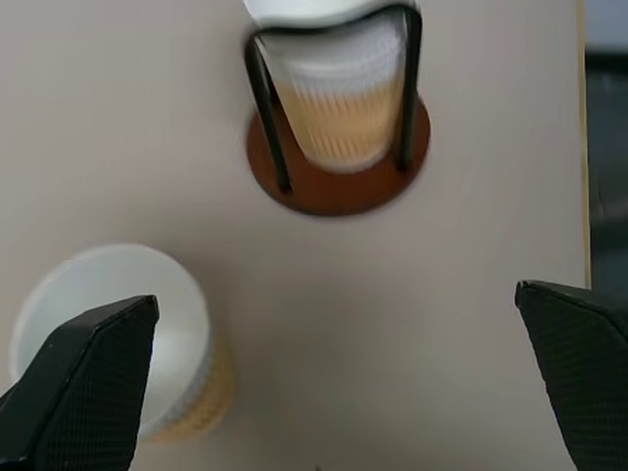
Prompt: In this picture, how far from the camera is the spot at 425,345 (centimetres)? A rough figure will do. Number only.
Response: 26

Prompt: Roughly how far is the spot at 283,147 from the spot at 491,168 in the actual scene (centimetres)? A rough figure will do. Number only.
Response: 11

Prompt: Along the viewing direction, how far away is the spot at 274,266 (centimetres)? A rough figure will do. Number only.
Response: 28

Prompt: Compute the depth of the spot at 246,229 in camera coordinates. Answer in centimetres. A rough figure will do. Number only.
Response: 29

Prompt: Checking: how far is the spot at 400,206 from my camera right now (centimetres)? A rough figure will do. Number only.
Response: 29

